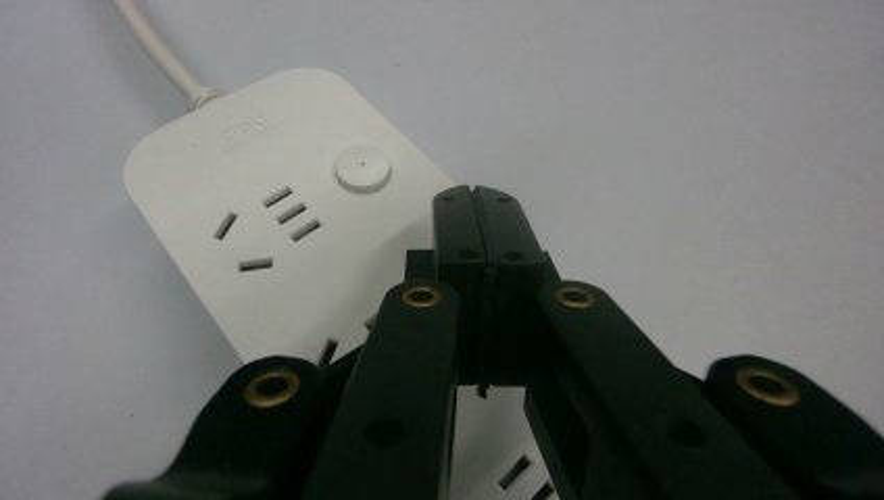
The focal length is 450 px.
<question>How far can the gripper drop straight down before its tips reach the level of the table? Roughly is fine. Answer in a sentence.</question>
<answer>The drop is 32 mm.</answer>
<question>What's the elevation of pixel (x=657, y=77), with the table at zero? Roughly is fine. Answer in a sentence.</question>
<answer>It's 0 mm up.</answer>
